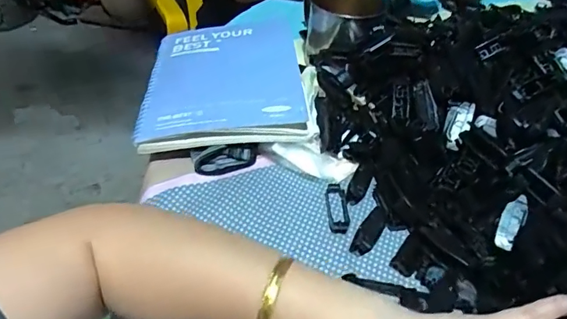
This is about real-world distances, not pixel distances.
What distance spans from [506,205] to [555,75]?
5.50 inches

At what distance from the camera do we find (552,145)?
1.255ft

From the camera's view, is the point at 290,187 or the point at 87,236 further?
the point at 290,187

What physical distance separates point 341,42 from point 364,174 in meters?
0.200

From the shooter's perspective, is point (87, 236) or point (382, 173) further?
point (382, 173)

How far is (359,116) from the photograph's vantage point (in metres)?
0.492

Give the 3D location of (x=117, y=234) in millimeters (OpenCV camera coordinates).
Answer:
(-109, 49, 301)

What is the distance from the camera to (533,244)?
1.110 feet

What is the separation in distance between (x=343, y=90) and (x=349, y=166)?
101 millimetres

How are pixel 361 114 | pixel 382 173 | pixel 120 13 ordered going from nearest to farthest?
1. pixel 382 173
2. pixel 361 114
3. pixel 120 13

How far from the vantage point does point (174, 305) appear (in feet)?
0.986

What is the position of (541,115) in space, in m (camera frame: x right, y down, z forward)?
(0.219, -0.037, 0.389)

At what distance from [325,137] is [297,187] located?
60 mm

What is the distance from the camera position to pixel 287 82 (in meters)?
0.672

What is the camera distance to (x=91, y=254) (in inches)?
11.54

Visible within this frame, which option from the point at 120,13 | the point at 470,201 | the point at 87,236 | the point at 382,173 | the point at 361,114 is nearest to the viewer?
the point at 87,236

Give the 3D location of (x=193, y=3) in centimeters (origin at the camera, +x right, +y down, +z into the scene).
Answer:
(-35.0, -60.6, 178.3)

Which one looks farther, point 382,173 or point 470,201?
point 382,173

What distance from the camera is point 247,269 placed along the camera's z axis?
0.305m

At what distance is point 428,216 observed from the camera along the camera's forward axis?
0.393 metres

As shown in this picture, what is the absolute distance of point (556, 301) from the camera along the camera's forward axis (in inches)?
11.00

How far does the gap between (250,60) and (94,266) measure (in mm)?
397

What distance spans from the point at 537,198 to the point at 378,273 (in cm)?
13.8
